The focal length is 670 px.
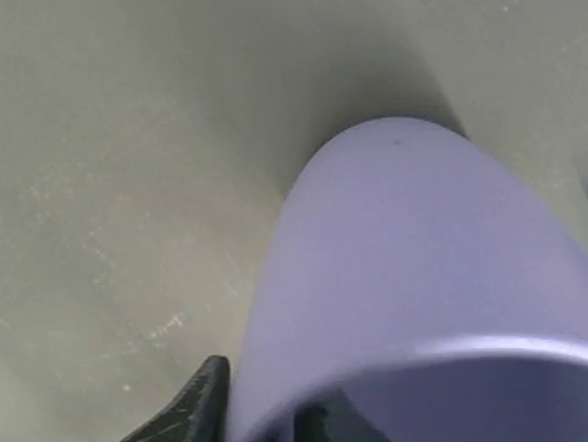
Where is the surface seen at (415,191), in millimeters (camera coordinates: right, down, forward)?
(23, -5, 126)

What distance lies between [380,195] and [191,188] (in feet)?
0.261

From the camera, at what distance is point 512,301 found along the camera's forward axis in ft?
0.308

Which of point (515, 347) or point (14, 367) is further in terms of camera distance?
point (14, 367)

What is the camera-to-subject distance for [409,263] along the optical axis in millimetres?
104

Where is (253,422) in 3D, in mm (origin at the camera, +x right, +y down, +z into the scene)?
(-6, 30, 99)

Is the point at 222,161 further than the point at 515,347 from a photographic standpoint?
Yes

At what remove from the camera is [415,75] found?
0.575ft

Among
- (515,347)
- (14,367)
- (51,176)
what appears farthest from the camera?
(14,367)

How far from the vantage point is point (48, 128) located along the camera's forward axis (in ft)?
0.606

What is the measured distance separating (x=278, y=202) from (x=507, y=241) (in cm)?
9.3

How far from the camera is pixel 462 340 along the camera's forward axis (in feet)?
0.287

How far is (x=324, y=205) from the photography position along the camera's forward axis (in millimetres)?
136

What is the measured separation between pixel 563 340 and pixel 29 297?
0.174 metres

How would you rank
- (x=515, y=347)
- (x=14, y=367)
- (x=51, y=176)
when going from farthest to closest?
(x=14, y=367)
(x=51, y=176)
(x=515, y=347)

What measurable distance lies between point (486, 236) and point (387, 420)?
5.8cm

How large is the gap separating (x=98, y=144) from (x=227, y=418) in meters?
0.104

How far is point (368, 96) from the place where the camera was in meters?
0.178

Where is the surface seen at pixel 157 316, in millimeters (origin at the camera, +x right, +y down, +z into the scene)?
(-44, 31, 215)

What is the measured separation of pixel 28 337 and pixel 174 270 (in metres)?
0.060

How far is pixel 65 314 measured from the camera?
216 millimetres

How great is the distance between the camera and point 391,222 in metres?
0.116
